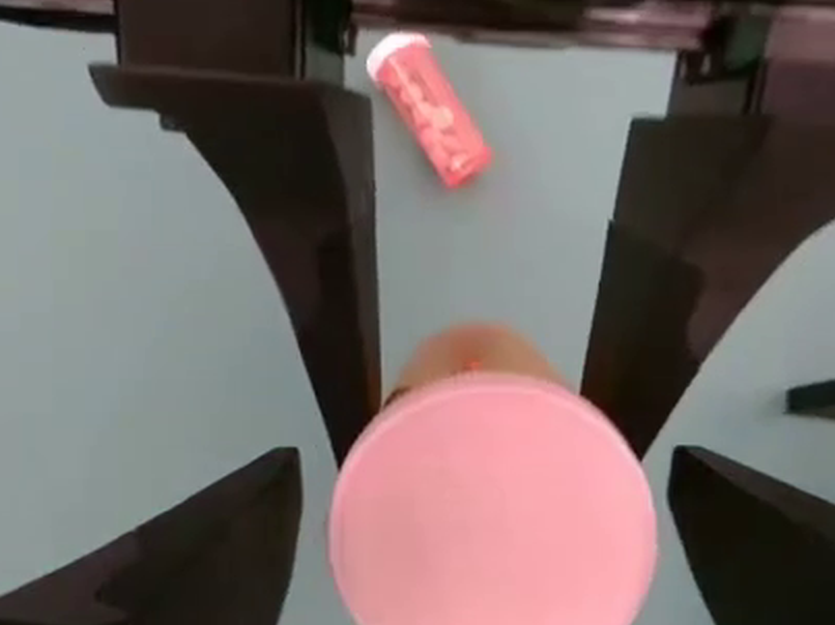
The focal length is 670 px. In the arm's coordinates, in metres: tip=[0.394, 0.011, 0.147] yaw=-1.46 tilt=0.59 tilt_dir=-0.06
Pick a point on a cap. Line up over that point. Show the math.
Cap: at (494, 539)
Going straight down, the gripper lands at: (484, 470)
Gap right in the picture ≈ -0.003 m
Gap up in the picture ≈ -0.011 m
Picture right, in the arm's axes = (cos(yaw), sin(yaw)) = (cos(-1.46), sin(-1.46)) = (0.111, -0.994)
Picture up, in the arm's axes = (-sin(yaw), cos(yaw)) = (0.994, 0.111)
Move = gap right × picture right + gap up × picture up = -0.003 × (0.111, -0.994) + (-0.011) × (0.994, 0.111) = (-0.011, 0.002) m
Goal = tip + move = (0.394, 0.011) + (-0.011, 0.002) = (0.383, 0.013) m
Distance to move = √((-0.011)² + 0.002²) = 0.011 m
Lined up before the move (within 0.02 m)? 0.011 < 0.02, so yes
